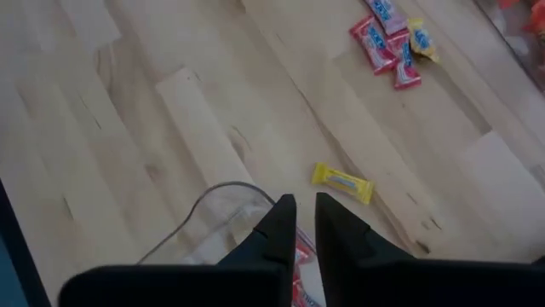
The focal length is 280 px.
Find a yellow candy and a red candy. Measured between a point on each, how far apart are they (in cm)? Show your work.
Yellow candy: at (354, 186), depth ≈ 26.9 cm
Red candy: at (407, 76), depth ≈ 28.0 cm
Gap in the image plane ≈ 12.4 cm
Depth gap = 28.0 - 26.9 = 1.1 cm
Straight-line distance = sqrt(gap in the image plane^2 + depth gap^2) = sqrt(12.4^2 + 1.1^2) = 12.4 cm
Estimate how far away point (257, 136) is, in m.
0.29
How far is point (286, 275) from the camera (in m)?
0.06
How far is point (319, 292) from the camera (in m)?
0.26
